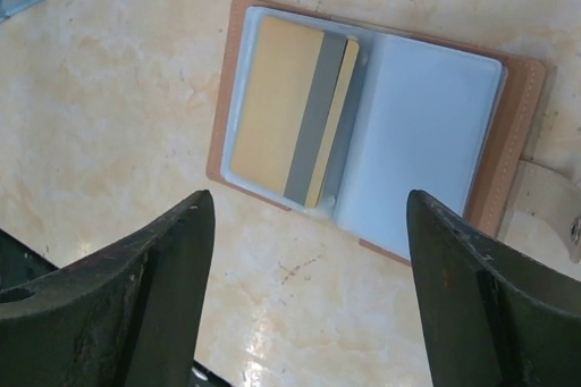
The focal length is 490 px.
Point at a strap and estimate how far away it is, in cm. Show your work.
Position in the image: (548, 196)
Opposite edges: (542, 219), (574, 183)
Size in pixels = √((574 − 542)² + (219 − 183)²) = 48 px
True size ≈ 2.0 cm
Depth = focal length × true size ÷ size in pixels = 490 × 2.0 ÷ 48 = 20.4 cm
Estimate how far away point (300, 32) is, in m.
0.24
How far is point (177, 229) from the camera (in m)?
0.11
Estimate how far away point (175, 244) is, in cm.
10.4
